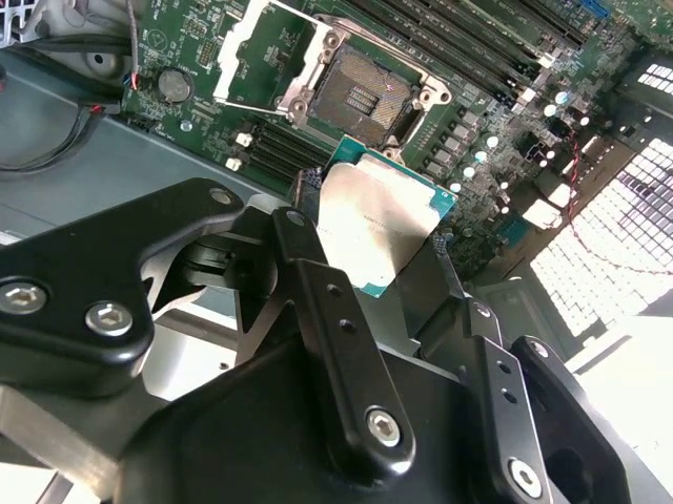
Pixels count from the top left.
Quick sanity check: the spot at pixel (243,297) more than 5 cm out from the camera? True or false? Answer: true
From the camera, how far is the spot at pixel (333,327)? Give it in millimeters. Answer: roughly 77 mm
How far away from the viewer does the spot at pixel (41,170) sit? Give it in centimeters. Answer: roughly 21.2 cm
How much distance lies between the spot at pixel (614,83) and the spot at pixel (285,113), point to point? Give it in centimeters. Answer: roughly 21.9 cm
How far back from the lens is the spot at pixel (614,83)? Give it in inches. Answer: roughly 10.7 in
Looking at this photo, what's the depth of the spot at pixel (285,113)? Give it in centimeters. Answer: roughly 28.1 cm
